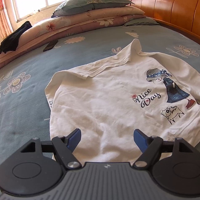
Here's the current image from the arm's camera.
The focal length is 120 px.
depth reading for pixel (59, 147):
8 centimeters.
depth reading for the black phone at (50, 45):
72 centimeters.
depth reading for pixel (63, 14):
70 centimeters.
depth reading for the white cotton long-sleeved shirt at (108, 98):
30 centimeters.
depth reading for pixel (81, 148):
20 centimeters.
depth reading for the grey-blue flower-patterned bedsheet at (23, 95):
38 centimeters.
range the white cotton long-sleeved shirt at (108, 98) to the black phone at (50, 45):
70 centimeters.
